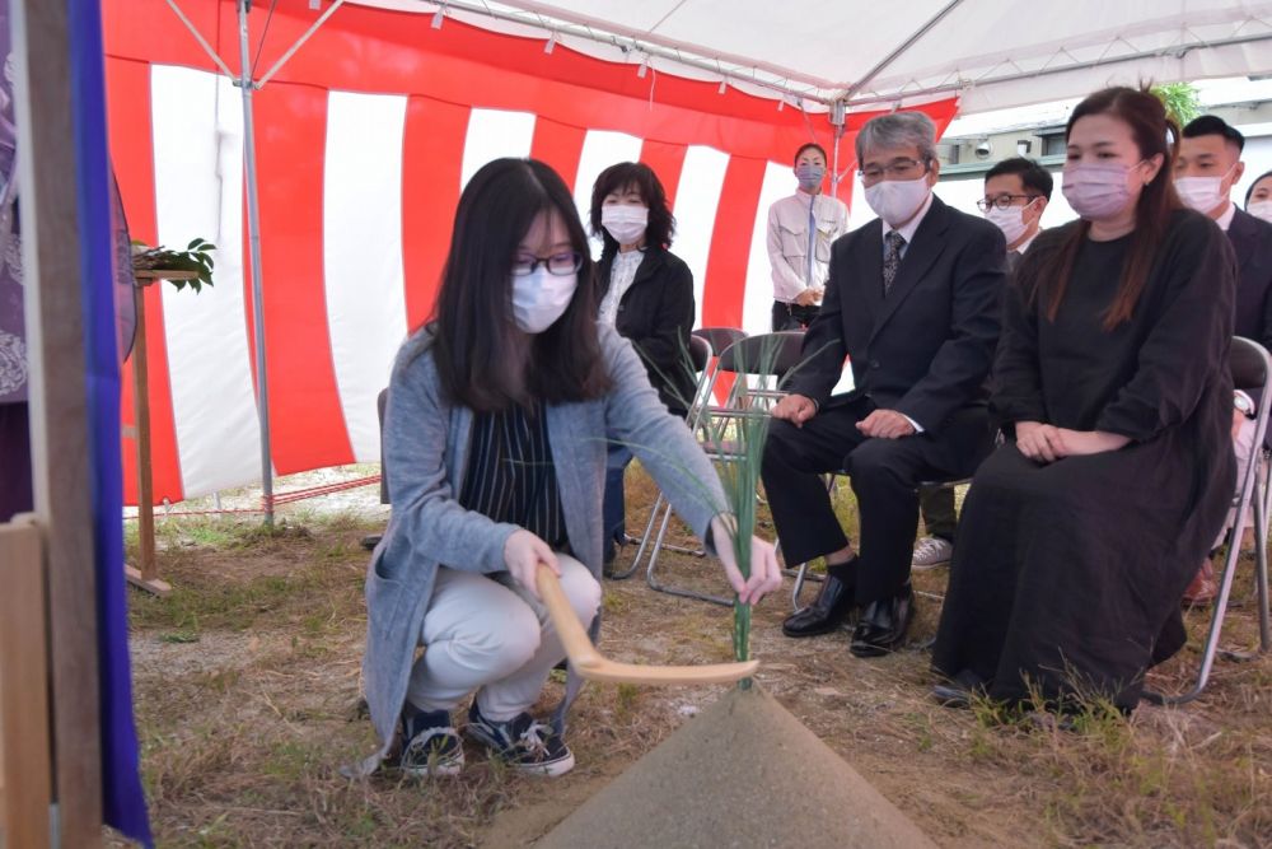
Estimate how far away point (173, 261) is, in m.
3.459
